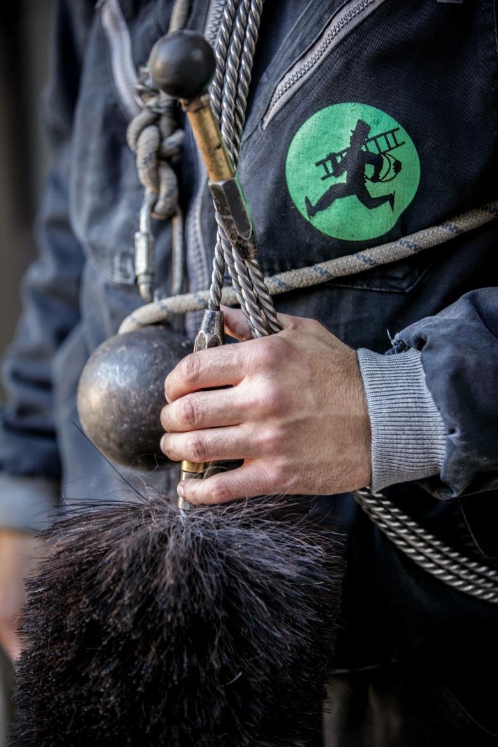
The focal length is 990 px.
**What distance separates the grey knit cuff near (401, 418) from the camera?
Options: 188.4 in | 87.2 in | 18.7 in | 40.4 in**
18.7 in

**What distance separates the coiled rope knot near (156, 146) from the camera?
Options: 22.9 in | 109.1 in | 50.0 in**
22.9 in

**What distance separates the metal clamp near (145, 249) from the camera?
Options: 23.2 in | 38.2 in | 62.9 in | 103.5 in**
23.2 in

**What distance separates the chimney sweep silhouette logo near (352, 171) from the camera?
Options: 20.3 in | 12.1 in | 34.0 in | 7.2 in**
20.3 in

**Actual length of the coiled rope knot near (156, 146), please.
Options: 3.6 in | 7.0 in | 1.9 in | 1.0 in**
3.6 in

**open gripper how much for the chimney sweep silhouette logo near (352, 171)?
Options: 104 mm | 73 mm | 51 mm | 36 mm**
73 mm

